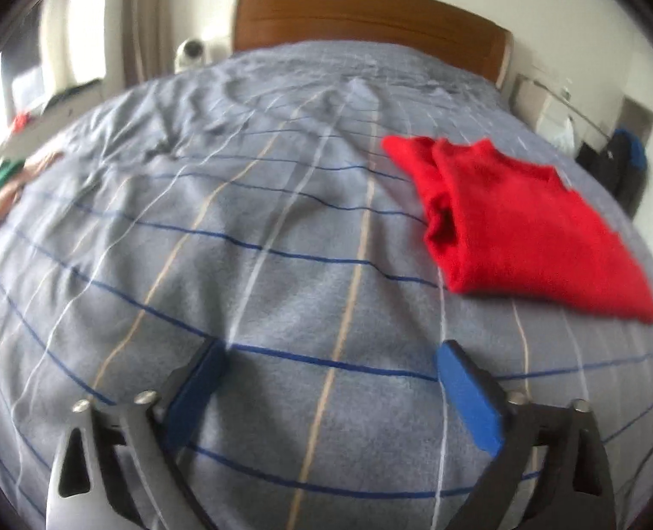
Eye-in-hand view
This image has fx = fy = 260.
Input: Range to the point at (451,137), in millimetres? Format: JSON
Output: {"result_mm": 313}
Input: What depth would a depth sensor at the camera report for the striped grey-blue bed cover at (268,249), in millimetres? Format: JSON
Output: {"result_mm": 129}
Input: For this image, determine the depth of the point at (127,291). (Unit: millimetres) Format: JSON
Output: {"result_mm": 103}
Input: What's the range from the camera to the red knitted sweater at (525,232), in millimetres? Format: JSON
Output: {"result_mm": 134}
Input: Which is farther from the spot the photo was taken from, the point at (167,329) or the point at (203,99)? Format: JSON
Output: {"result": "point at (203,99)"}
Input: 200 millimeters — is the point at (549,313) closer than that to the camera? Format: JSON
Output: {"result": true}
